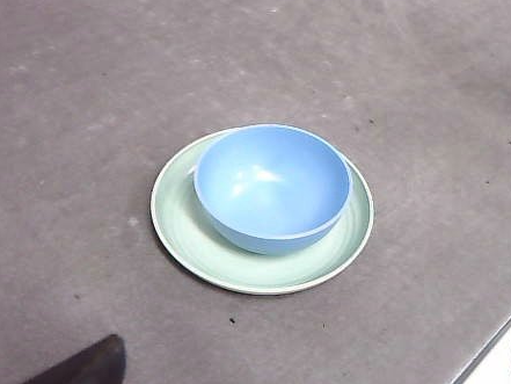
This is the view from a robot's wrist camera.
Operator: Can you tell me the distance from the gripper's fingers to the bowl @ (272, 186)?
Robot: 39.7 centimetres
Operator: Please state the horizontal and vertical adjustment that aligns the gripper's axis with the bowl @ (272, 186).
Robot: 4.9 centimetres to the left and 7.7 centimetres down
